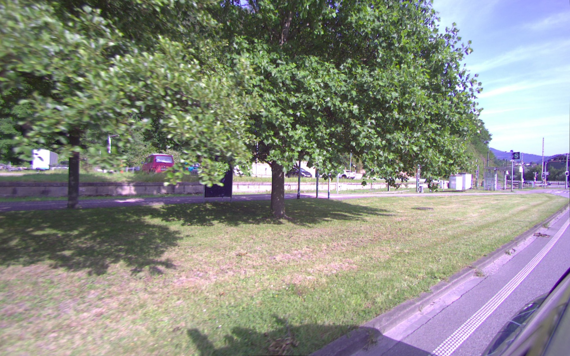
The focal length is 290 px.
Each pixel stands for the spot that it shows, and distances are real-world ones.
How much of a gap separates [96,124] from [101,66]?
19.6 inches

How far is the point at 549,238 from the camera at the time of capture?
24.1 ft

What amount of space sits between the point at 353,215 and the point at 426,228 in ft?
10.7

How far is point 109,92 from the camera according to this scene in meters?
2.51

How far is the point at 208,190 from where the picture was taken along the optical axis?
12.9 m

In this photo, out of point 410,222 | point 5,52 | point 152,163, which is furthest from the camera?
point 152,163

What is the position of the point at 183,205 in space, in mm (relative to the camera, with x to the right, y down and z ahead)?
(-3963, 1215, 11955)

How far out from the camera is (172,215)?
1035cm

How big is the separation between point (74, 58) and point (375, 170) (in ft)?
19.9

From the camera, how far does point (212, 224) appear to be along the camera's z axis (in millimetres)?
9222

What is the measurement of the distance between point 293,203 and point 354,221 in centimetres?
540

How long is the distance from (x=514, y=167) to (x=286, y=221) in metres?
40.5

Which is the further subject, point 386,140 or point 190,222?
point 190,222

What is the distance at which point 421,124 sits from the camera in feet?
26.0

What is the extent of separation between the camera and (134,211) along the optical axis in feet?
34.0

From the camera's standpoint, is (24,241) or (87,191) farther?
(87,191)

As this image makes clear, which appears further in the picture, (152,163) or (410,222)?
(152,163)

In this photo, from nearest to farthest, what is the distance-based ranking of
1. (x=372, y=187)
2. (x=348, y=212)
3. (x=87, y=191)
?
(x=348, y=212) < (x=87, y=191) < (x=372, y=187)

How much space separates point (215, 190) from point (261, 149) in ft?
10.1

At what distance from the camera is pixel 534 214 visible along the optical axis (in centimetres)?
1126

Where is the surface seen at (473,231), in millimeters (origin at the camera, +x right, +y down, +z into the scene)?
(5150, 1460, 7869)

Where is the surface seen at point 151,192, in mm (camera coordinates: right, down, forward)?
(-9717, 1280, 22065)

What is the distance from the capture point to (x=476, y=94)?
8065 millimetres
